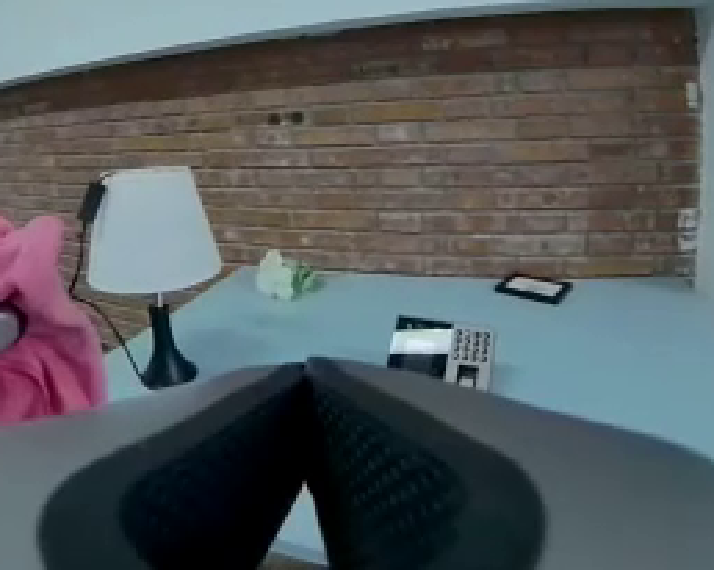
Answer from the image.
### Please tell me the depth of the spot at pixel [629, 4] as seen from the camera. Report lengths in centimeters.
The spot at pixel [629, 4] lies at roughly 67.9 centimetres from the camera.

### For this image, determine the depth of the spot at pixel [150, 53]. Report lengths in centimeters.
The camera is separated from the spot at pixel [150, 53] by 97.1 centimetres.

### Depth ordering question: the spot at pixel [665, 106] in front of the spot at pixel [139, 81] relative to the camera?
Yes.

